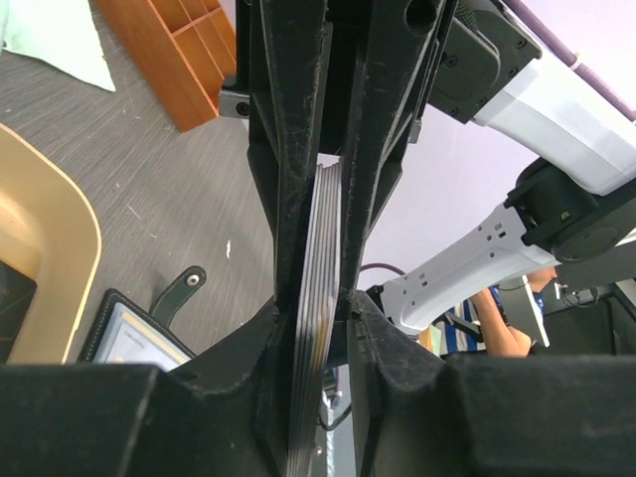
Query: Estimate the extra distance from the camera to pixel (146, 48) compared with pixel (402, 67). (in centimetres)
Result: 32.0
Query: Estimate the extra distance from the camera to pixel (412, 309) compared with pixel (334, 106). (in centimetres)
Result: 38.6
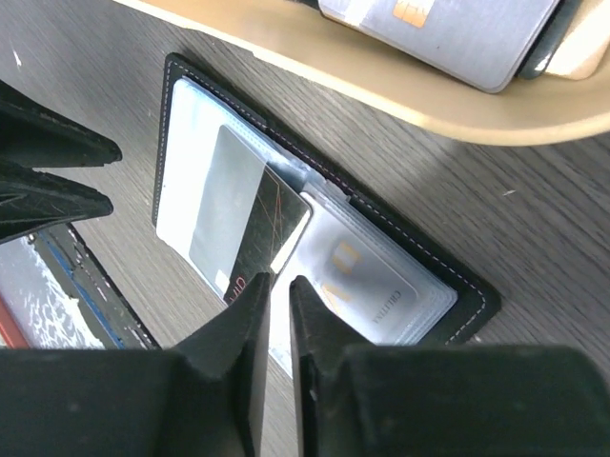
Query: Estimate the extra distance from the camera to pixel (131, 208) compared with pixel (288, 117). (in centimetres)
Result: 10.8
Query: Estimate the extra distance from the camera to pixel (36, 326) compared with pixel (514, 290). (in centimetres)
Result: 45.4
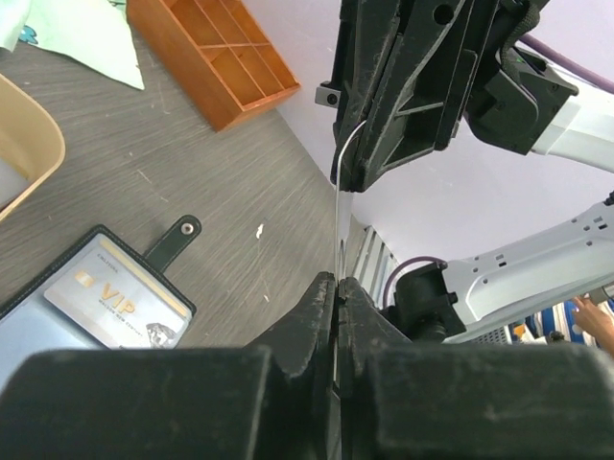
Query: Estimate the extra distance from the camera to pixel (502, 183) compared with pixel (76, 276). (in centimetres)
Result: 42.3
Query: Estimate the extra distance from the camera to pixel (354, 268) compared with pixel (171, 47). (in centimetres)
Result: 16.1
